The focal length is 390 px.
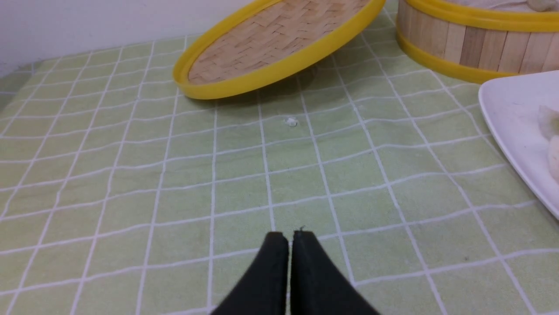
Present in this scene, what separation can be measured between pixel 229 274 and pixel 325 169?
121mm

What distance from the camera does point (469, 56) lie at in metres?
0.391

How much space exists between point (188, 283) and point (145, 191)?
111 millimetres

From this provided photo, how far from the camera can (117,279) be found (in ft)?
0.934

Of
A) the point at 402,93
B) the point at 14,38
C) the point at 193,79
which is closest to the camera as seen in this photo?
the point at 402,93

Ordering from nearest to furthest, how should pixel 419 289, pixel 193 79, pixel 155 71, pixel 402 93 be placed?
pixel 419 289 < pixel 402 93 < pixel 193 79 < pixel 155 71

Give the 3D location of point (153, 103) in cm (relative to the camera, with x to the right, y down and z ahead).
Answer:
(-14.9, -6.8, 46.1)

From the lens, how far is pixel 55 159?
404mm

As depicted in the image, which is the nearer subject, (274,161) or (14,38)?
(274,161)

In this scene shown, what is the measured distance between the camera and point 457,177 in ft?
1.022

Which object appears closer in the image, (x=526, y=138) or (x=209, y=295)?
(x=209, y=295)

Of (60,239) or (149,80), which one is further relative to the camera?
(149,80)

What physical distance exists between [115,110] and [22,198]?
0.461ft

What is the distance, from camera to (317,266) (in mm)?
92

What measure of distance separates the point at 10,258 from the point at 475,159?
1.255 feet

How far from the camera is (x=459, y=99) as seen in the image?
0.384 meters

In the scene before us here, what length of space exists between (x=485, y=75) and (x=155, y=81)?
377mm

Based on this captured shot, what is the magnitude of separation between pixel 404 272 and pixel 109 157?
29.6 cm

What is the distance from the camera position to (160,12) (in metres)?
0.572

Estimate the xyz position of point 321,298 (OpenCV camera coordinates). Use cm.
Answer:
(0.8, 2.7, 7.9)

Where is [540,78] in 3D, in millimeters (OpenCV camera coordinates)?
(235, -75, 358)

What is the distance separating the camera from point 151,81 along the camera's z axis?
1.643 ft

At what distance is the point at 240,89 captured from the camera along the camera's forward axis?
1.221 ft
